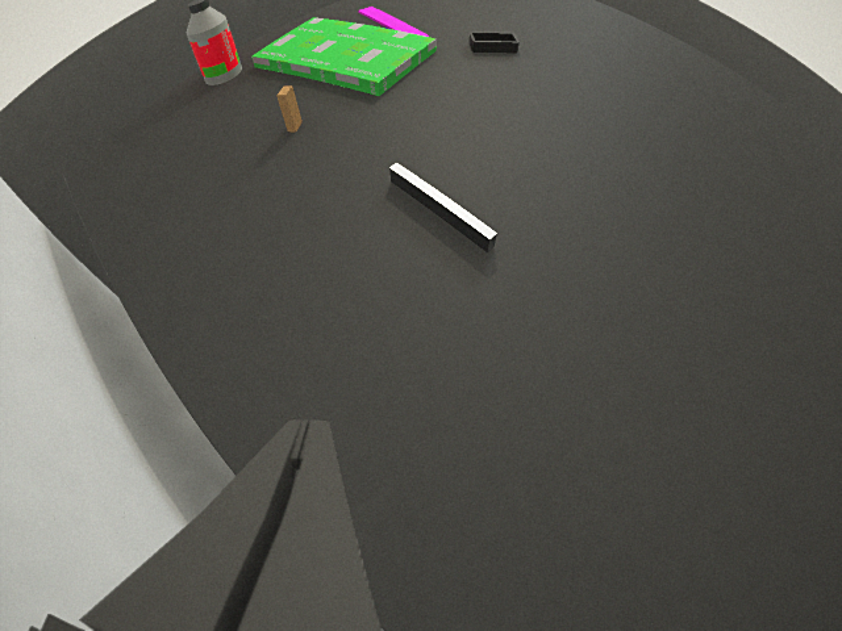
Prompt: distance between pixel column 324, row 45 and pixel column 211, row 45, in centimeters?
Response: 16.6

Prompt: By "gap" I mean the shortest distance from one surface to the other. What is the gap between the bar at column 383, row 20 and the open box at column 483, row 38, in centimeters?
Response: 6.2

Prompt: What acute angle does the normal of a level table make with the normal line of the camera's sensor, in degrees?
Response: 27

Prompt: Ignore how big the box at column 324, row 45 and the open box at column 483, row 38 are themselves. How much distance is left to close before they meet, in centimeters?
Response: 5.2

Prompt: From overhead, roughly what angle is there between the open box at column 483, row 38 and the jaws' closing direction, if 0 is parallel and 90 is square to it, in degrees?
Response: 4

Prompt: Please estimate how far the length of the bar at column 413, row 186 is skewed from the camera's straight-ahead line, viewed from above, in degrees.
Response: 42

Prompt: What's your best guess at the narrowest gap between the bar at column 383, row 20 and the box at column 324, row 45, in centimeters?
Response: 0.9

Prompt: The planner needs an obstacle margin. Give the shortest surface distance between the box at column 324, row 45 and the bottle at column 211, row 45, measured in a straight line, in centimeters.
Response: 2.3

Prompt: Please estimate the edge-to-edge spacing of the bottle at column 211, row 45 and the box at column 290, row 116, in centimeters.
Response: 19.2

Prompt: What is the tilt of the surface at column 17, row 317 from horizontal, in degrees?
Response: 90

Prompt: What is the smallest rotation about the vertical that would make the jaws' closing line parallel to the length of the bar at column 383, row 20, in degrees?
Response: 56

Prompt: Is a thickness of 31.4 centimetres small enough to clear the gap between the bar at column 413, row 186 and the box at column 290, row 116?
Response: Nope.

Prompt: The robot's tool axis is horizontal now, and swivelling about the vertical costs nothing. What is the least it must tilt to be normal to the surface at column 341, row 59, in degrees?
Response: 90

